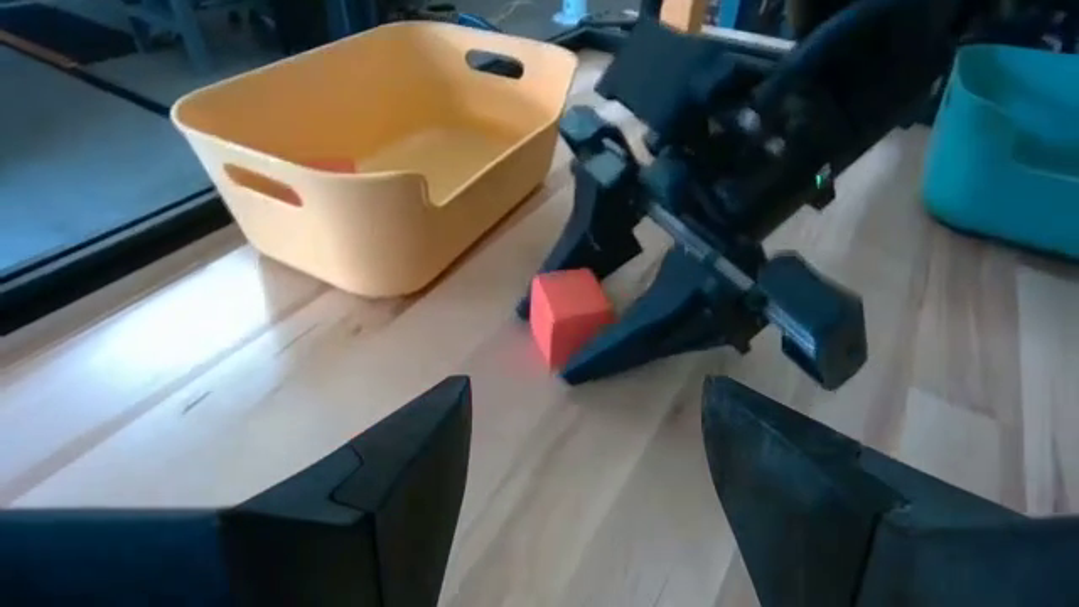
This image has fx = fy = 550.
the orange block seen at column 570, row 312 width estimate (mm): 38
depth reading for the orange block seen at column 570, row 312 (mm): 235
